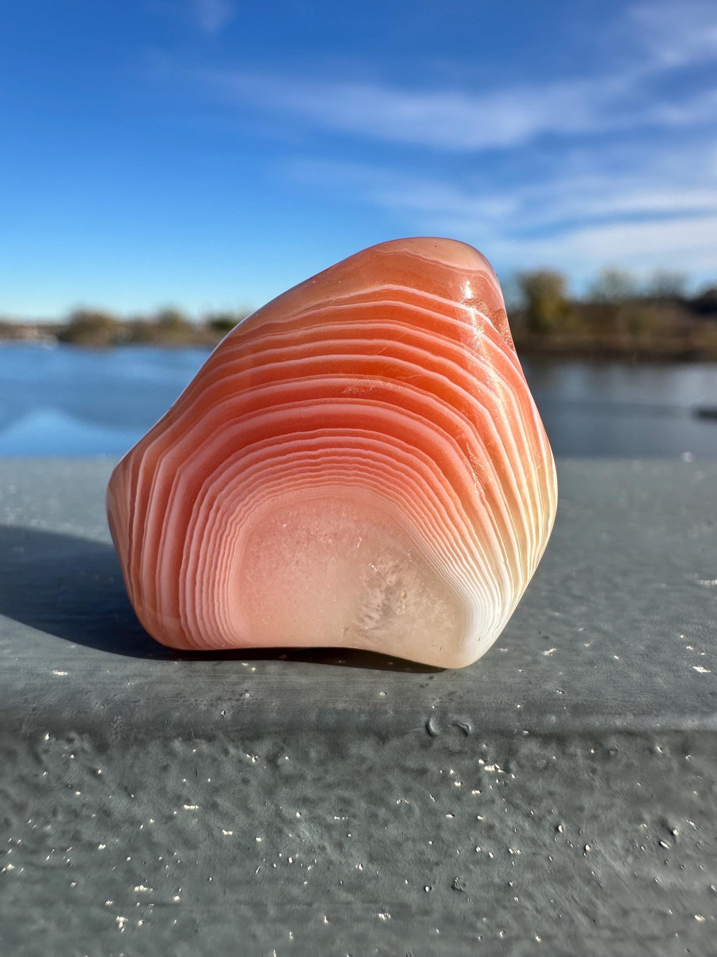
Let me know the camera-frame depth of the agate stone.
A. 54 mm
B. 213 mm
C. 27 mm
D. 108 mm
D.
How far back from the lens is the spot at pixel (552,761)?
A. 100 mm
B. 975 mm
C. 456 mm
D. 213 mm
A.
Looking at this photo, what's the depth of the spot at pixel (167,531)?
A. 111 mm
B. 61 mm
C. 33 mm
A.
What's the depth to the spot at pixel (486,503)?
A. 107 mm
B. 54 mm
A.
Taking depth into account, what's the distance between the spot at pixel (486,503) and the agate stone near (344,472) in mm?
15 mm
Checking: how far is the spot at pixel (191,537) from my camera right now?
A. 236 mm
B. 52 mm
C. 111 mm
C.
